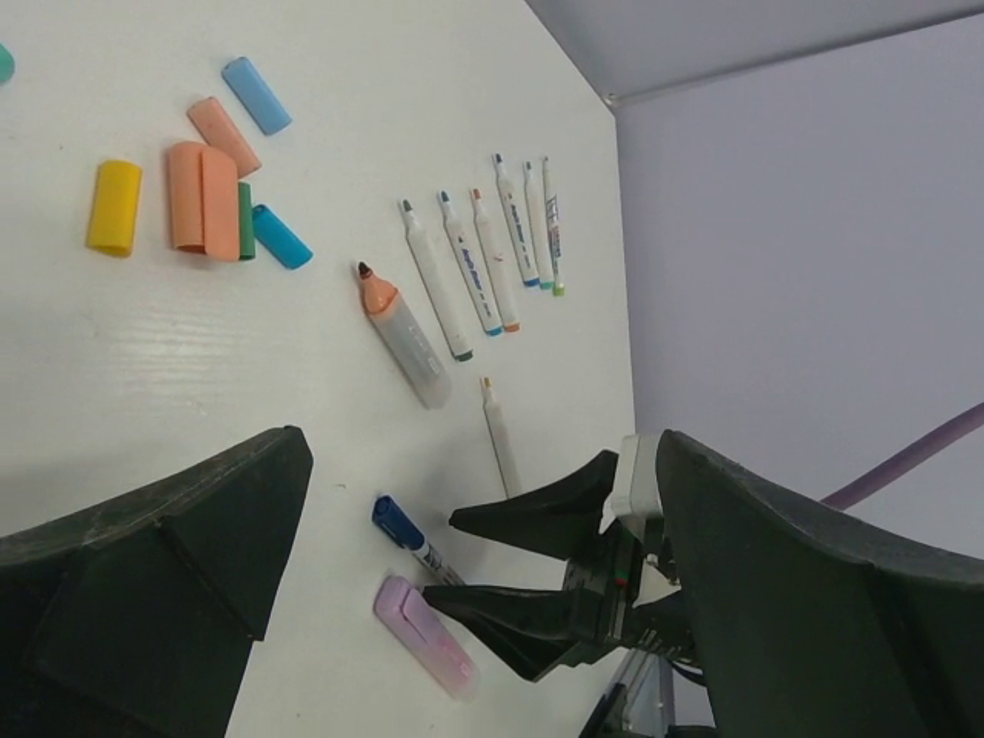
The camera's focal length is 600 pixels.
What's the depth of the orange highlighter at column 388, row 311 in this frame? Roughly 13 in
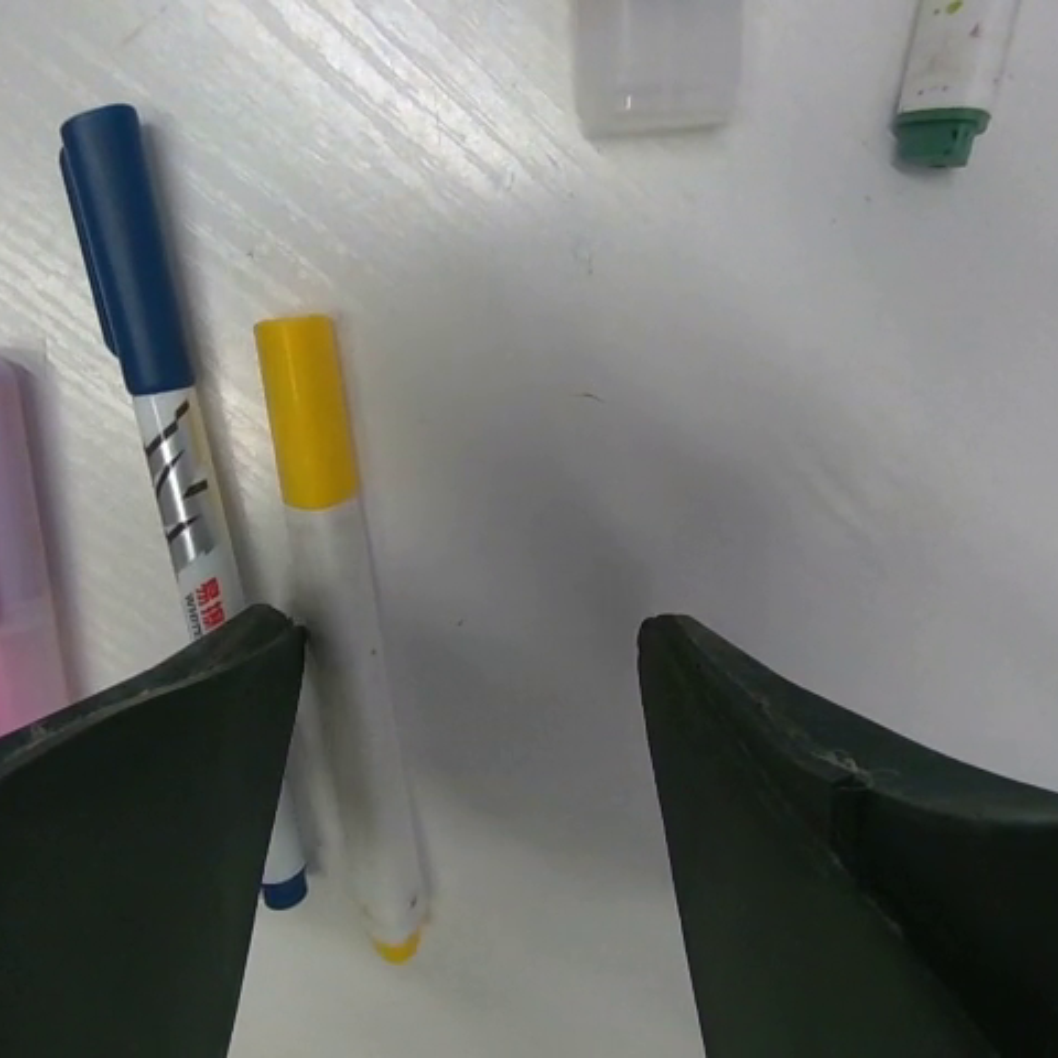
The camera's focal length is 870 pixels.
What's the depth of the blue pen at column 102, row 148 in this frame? Roughly 5 in
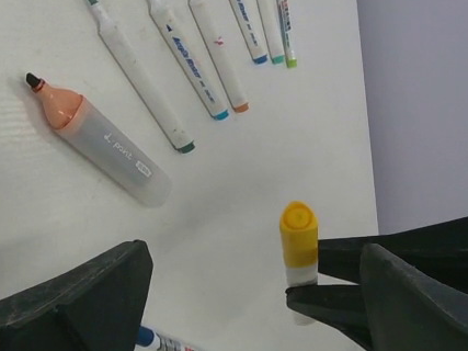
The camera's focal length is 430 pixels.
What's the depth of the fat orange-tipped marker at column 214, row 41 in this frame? Roughly 13 in
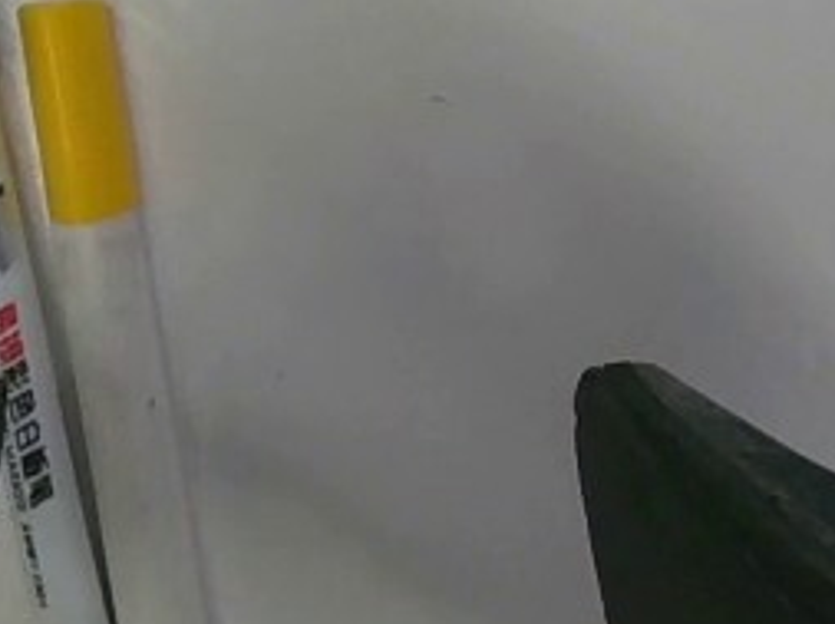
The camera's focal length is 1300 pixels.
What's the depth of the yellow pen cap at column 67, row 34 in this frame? Roughly 7 in
